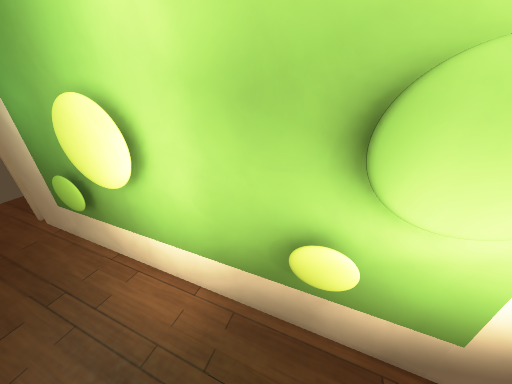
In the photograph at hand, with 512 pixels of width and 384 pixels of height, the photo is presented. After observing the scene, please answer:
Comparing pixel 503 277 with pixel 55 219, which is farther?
pixel 55 219

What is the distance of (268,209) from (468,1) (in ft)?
2.934

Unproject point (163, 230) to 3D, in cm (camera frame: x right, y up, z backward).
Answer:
(-67.3, -28.0, -144.5)

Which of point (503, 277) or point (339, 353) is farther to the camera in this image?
point (339, 353)

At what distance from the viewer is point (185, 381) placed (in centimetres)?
116.3

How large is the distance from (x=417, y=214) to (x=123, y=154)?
51.73 inches

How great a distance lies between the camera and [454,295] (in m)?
0.832

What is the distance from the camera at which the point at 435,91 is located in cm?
50.2

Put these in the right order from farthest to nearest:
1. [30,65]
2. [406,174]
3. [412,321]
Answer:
[30,65] > [412,321] > [406,174]

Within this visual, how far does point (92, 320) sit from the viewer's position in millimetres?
1461

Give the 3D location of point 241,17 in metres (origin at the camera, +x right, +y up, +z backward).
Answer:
(-0.051, 0.612, -0.697)

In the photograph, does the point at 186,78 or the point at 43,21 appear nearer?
the point at 186,78

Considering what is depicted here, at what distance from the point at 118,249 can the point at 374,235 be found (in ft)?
7.462

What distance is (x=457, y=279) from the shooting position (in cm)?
79.9

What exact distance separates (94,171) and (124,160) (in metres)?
0.304

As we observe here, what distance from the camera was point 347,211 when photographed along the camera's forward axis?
0.853 meters

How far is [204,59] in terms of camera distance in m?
0.808

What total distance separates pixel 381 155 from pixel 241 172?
58.4cm

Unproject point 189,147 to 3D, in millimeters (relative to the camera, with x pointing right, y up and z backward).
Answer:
(-345, 231, -1030)

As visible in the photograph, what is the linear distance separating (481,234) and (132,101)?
1.524 metres

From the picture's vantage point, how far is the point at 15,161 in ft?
6.758

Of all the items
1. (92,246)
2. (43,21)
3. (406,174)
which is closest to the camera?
(406,174)

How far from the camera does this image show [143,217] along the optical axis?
147.2 centimetres
